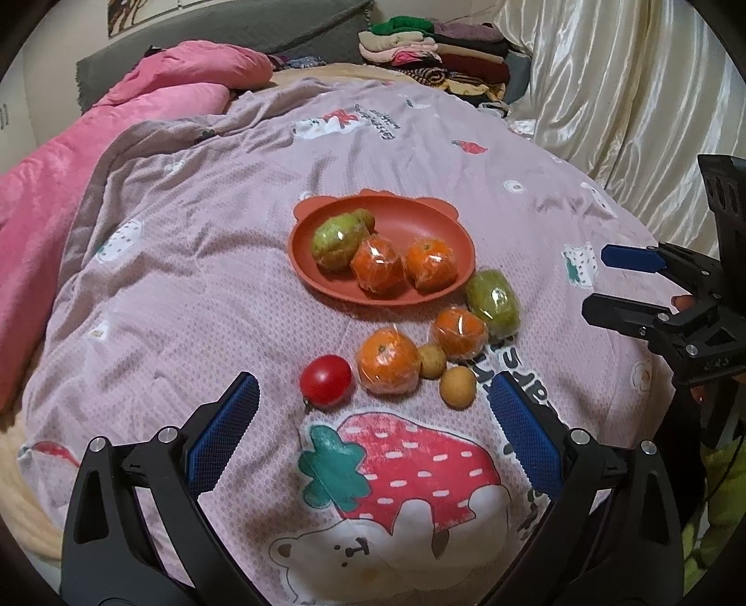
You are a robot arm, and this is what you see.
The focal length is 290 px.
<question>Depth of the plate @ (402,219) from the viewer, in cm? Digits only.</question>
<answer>27.1</answer>
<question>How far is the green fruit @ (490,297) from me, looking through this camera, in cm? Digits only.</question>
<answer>19.3</answer>
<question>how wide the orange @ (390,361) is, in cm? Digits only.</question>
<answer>3.8</answer>
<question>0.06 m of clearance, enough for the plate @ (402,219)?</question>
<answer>Nope.</answer>
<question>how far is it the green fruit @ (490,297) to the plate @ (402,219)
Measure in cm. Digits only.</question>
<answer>12.2</answer>
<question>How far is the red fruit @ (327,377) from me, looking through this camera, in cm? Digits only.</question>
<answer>16.0</answer>
